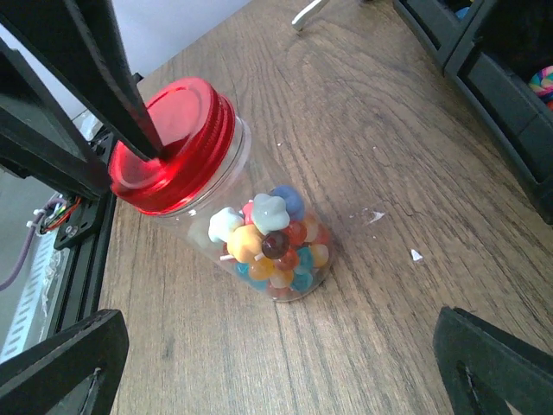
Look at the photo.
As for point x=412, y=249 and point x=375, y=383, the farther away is point x=412, y=249.
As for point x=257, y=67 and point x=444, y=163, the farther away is point x=257, y=67.
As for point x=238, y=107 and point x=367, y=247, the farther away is point x=238, y=107.
